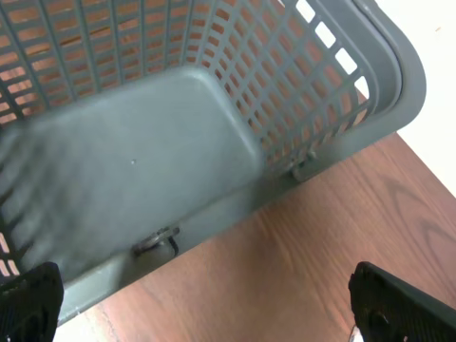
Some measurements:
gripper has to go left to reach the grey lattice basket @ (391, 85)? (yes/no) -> No.
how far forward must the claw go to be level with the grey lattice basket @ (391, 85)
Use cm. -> Roughly 18.0 cm ahead of the tips.
